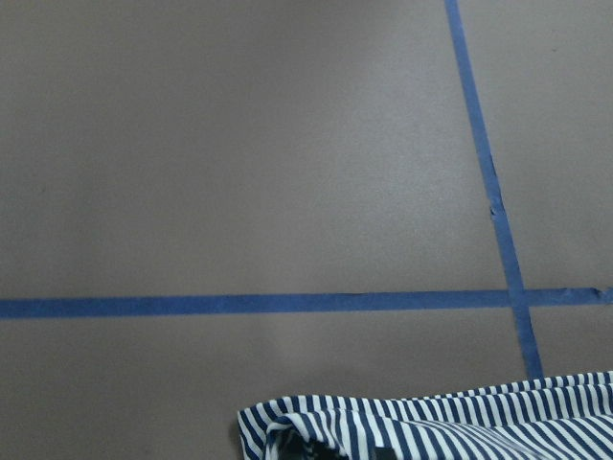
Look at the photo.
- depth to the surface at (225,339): 229 mm.
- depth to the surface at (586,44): 333 mm.
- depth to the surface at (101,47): 290 mm.
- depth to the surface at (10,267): 231 mm.
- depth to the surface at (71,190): 250 mm.
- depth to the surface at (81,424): 208 mm.
